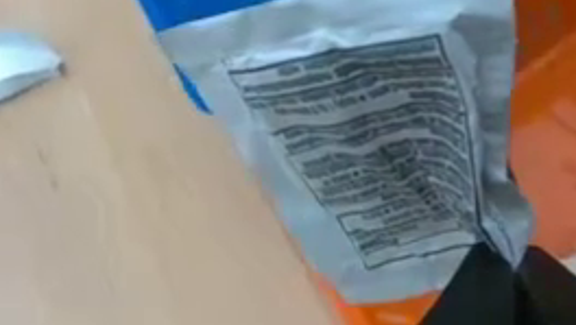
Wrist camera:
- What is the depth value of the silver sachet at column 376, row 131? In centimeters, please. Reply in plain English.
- The depth of the silver sachet at column 376, row 131 is 10.0 cm.
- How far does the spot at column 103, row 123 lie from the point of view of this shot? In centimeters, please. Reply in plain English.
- The z-distance from the camera to the spot at column 103, row 123 is 30.0 cm.
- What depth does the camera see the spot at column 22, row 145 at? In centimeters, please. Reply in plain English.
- The range from the camera to the spot at column 22, row 145 is 31.7 cm.
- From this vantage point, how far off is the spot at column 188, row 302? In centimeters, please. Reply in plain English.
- Relative to the camera, the spot at column 188, row 302 sits at a depth of 25.0 cm.
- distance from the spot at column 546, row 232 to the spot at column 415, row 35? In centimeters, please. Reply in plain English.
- The distance of the spot at column 546, row 232 from the spot at column 415, row 35 is about 12.4 cm.
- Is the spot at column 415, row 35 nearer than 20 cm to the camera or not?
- Yes.
